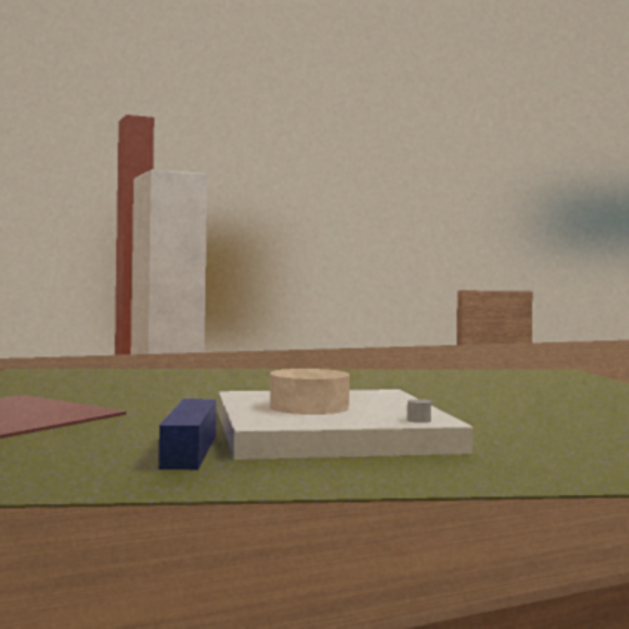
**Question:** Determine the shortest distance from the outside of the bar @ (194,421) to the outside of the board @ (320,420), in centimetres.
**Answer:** 0.6

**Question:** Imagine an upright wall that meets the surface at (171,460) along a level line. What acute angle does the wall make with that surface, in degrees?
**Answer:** 0

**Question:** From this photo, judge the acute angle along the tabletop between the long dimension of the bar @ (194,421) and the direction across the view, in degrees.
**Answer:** 89

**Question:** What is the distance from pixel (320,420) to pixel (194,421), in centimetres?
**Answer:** 7.5

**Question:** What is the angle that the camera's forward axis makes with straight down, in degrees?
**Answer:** 87

